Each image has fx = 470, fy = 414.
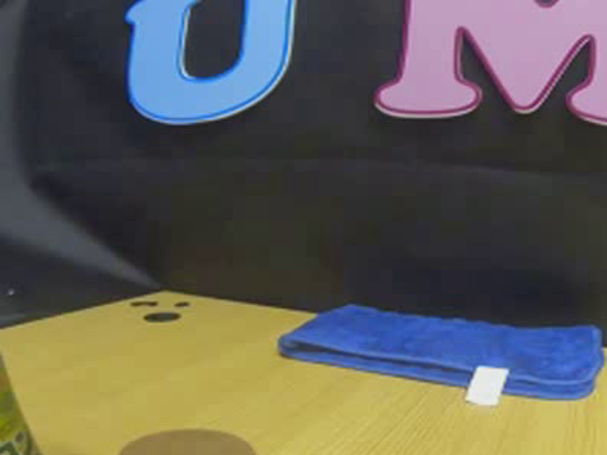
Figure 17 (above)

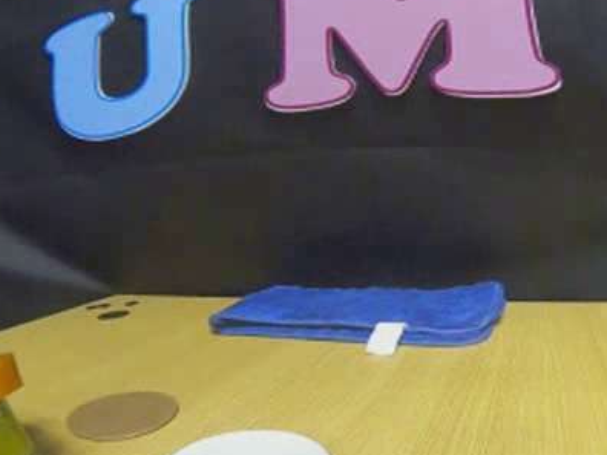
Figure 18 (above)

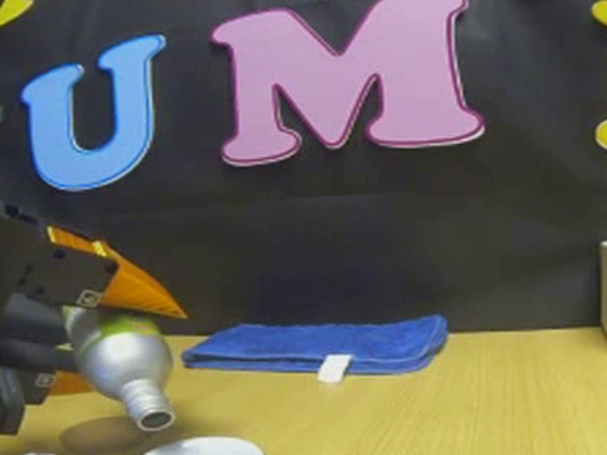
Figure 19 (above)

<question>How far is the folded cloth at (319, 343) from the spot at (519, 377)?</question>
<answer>27.5 cm</answer>
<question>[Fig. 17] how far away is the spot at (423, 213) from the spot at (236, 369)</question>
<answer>I'd say 28.5 cm.</answer>
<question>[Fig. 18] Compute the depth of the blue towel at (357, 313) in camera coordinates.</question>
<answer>Around 52.7 cm.</answer>
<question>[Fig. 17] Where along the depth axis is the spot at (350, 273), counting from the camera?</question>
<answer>Depth: 59.6 cm.</answer>
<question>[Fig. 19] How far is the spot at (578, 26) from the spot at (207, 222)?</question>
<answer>My estimate is 61.3 cm.</answer>
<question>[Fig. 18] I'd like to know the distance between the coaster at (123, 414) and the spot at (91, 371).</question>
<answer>roughly 14.0 cm</answer>
